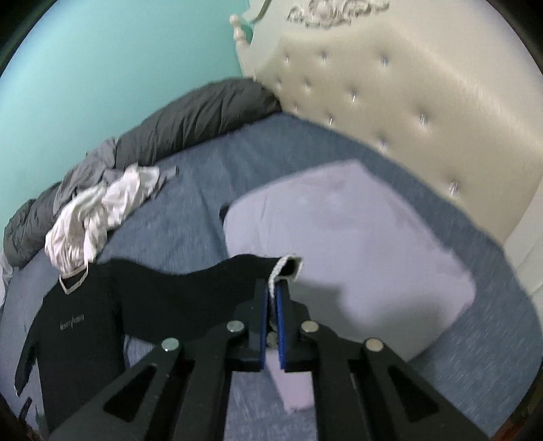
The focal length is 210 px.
Question: Estimate the camera's range to the spot at column 310, row 125. Tell me briefly.
Answer: 60.1 centimeters or so.

Question: Work out how much farther the spot at column 268, row 250 lies from the camera than the spot at column 341, row 330 does. Tell me briefly.
Answer: Roughly 9.5 centimeters.

Question: Range to the spot at column 398, row 225? Tell me briefly.
Answer: About 23.8 centimeters from the camera.

Question: The spot at column 379, row 368 and the spot at column 249, row 170: how much farther off is the second one? Answer in a sentence.
Answer: I'd say 47.9 centimeters.

